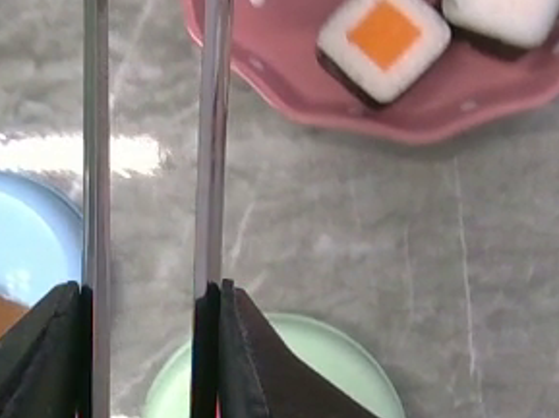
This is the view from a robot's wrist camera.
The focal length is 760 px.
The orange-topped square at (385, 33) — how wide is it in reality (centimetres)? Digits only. 2.1
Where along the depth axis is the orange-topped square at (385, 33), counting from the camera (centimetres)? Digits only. 29.2
